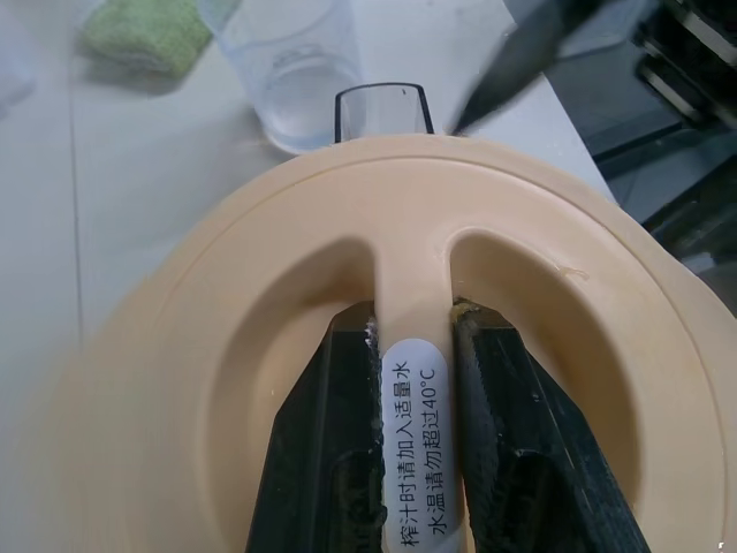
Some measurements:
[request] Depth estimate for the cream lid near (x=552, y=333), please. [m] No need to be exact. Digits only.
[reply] 0.11
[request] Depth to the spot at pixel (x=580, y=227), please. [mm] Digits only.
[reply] 102
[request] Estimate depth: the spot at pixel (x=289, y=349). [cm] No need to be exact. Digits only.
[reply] 11
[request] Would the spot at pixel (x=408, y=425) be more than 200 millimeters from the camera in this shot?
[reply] No.
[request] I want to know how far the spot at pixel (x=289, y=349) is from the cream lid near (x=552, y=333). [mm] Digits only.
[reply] 62
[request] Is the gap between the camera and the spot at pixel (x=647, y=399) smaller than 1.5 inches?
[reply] No.
